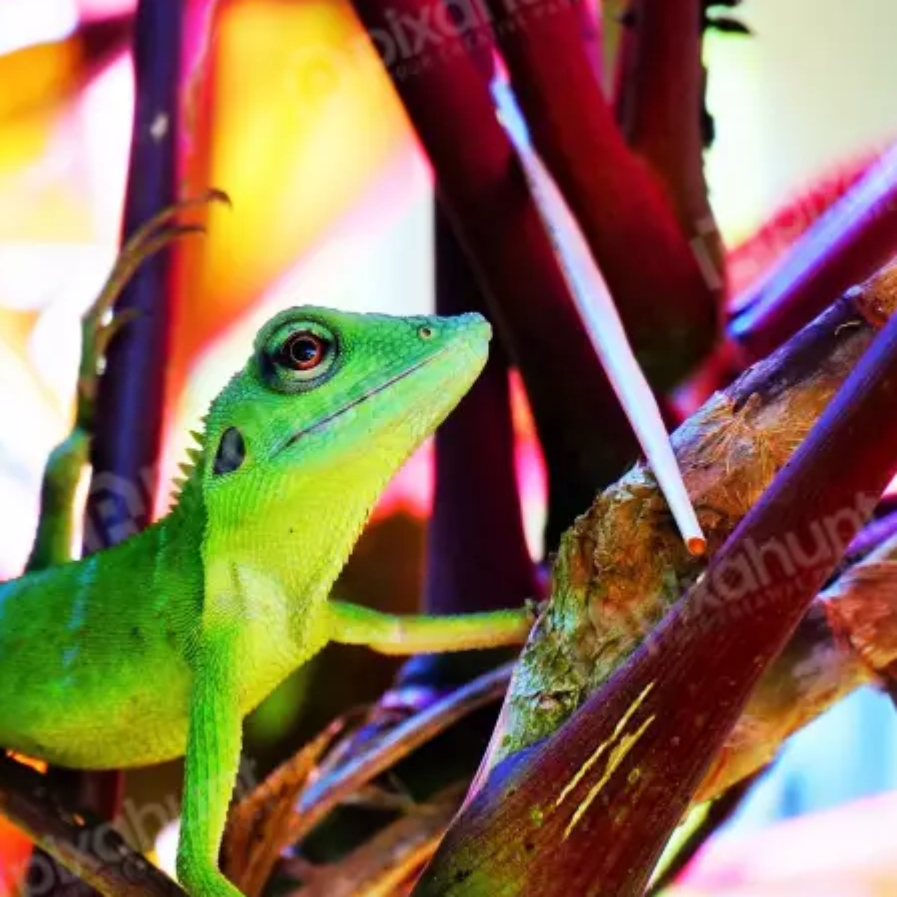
Report the depth value at the green lizard located at x=199, y=591.
Answer: Approximately 0.25 m
